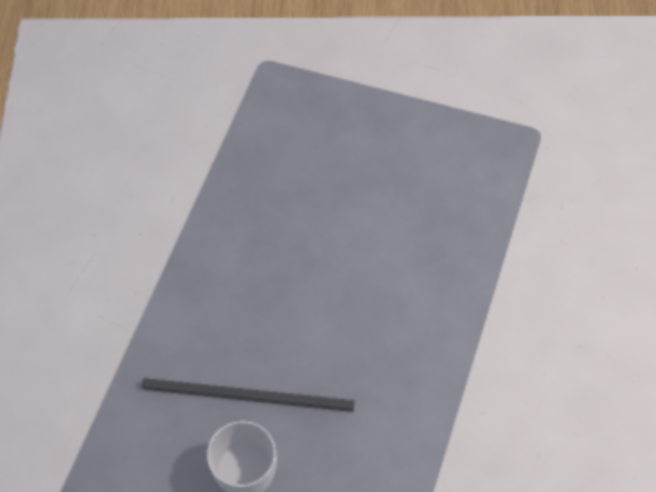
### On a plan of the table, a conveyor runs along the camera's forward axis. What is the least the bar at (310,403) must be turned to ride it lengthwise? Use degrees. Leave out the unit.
83

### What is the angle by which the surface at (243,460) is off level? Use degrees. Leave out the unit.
0

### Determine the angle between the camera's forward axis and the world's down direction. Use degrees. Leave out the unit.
31

